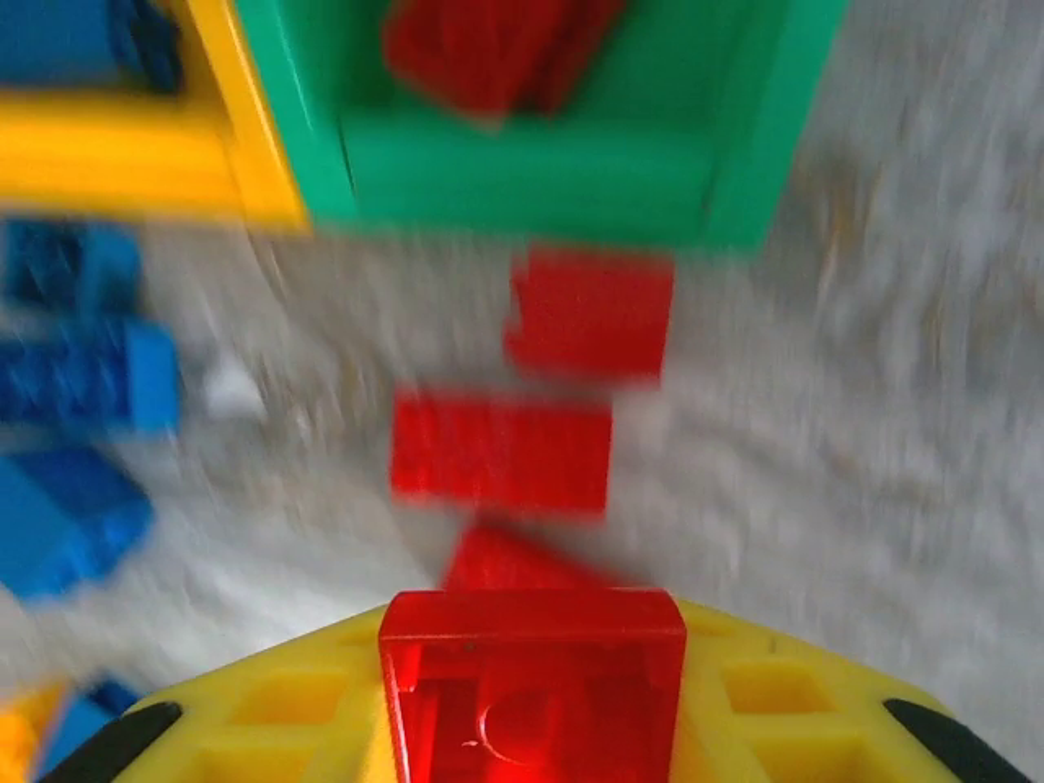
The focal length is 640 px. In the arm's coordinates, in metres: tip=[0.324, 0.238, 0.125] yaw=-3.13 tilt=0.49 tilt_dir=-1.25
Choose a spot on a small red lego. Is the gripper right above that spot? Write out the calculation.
Small red lego: pixel (534, 685)
Where the gripper would land: (531, 633)
Gap right in the image ≈ 0.004 m
Gap up in the image ≈ 0.003 m
Image right, in the arm's axes = (cos(yaw), sin(yaw)) = (cos(-3.13), sin(-3.13)) = (-1.000, -0.012)
Image up, in the arm's axes = (-sin(yaw), cos(yaw)) = (0.012, -1.000)
Move = gap right * image right + gap up * image up = 0.004 * (-1.000, -0.012) + 0.003 * (0.012, -1.000) = (-0.004, -0.003) m
Target = tip + move = (0.324, 0.238) + (-0.004, -0.003) = (0.320, 0.235) m
Length of the move = sqrt((-0.004)^2 + (-0.003)^2) = 0.005 m
Lined up (within 0.02 m)? 0.005 < 0.02, so yes
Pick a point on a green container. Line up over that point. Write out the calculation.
Green container: pixel (669, 150)
Where the gripper would land: (531, 633)
Gap right in the image ≈ 0.026 m
Gap up in the image ≈ 0.093 m
Image right, in the arm's axes = (cos(yaw), sin(yaw)) = (cos(-3.13), sin(-3.13)) = (-1.000, -0.012)
Image up, in the arm's axes = (-sin(yaw), cos(yaw)) = (0.012, -1.000)
Move = gap right * image right + gap up * image up = 0.026 * (-1.000, -0.012) + 0.093 * (0.012, -1.000) = (-0.025, -0.093) m
Target = tip + move = (0.324, 0.238) + (-0.025, -0.093) = (0.299, 0.145) m
Length of the move = sqrt((-0.025)^2 + (-0.093)^2) = 0.096 m
Lined up already (within 0.02 m)? 0.096 >= 0.02, so no
